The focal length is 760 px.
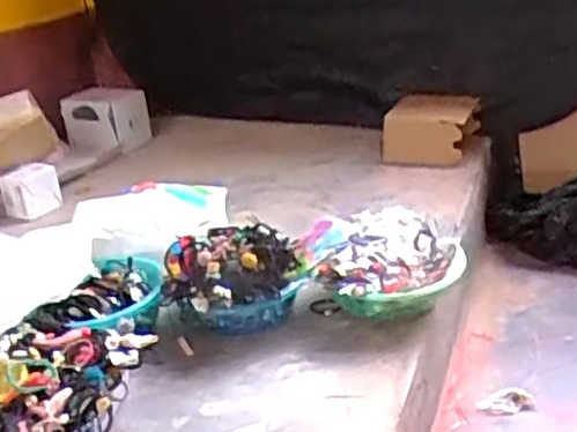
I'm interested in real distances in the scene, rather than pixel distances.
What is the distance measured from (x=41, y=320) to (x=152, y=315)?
0.556 feet

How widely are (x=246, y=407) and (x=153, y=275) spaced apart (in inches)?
14.40

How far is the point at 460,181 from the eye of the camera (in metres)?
1.661

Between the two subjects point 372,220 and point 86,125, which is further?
point 86,125

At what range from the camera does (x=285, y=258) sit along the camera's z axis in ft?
3.772

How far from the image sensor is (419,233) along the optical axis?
1.156 m

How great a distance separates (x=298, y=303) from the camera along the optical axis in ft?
3.824

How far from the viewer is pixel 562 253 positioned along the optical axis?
1.595 meters

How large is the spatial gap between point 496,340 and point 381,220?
15.49 inches

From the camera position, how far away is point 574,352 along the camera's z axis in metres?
1.374

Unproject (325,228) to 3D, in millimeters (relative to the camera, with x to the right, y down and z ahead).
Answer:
(59, 19, 1209)

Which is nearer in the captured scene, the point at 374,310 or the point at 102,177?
the point at 374,310

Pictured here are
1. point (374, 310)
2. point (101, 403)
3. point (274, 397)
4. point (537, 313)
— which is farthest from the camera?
point (537, 313)

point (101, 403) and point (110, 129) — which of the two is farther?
point (110, 129)

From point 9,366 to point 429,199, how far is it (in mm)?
1016

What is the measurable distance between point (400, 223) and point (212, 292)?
31.8 cm

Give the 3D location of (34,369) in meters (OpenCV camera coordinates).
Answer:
(-0.302, 0.182, 0.894)

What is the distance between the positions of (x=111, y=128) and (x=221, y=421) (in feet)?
4.254

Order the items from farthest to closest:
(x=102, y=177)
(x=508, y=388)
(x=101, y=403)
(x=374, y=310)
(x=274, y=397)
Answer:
(x=102, y=177) → (x=508, y=388) → (x=374, y=310) → (x=274, y=397) → (x=101, y=403)

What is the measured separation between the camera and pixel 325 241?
3.900ft

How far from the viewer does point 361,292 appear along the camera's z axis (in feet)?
3.625

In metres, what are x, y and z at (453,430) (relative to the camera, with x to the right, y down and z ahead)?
(0.261, 0.339, 1.203)

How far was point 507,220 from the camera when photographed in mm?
1641
